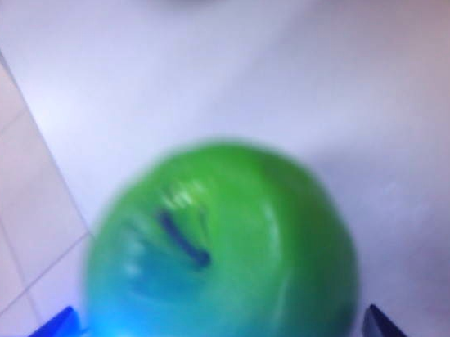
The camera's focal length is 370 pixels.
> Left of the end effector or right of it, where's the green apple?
left
